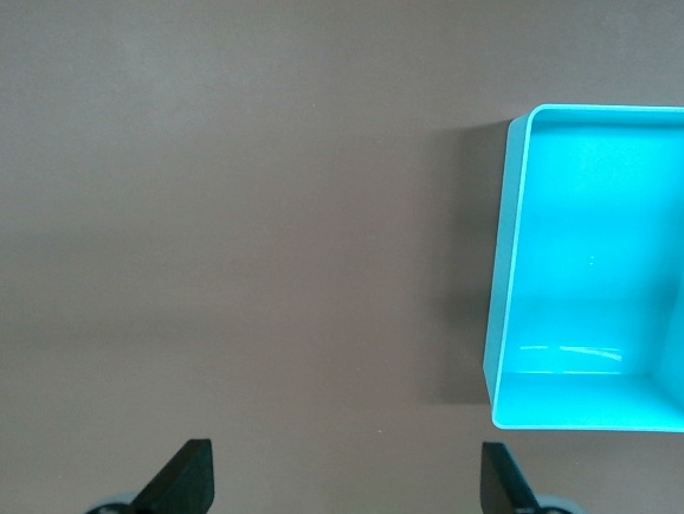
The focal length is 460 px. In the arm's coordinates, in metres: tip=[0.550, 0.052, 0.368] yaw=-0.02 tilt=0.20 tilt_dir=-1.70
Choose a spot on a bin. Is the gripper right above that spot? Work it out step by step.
Bin: at (504, 259)
Going straight down, the gripper lands at: (375, 238)
Error right in the image ≈ 0.132 m
Error up in the image ≈ -0.011 m
Image right, in the arm's axes = (cos(yaw), sin(yaw)) = (cos(-0.02), sin(-0.02)) = (1.000, -0.020)
Image up, in the arm's axes = (-sin(yaw), cos(yaw)) = (0.020, 1.000)
Move = error right * image right + error up * image up = 0.132 * (1.000, -0.020) + (-0.011) * (0.020, 1.000) = (0.132, -0.014) m
Target = tip + move = (0.550, 0.052) + (0.132, -0.014) = (0.682, 0.038) m
Distance to move = sqrt(0.132^2 + (-0.014)^2) = 0.133 m
Lined up (within 0.02 m)? 0.133 >= 0.02, so no
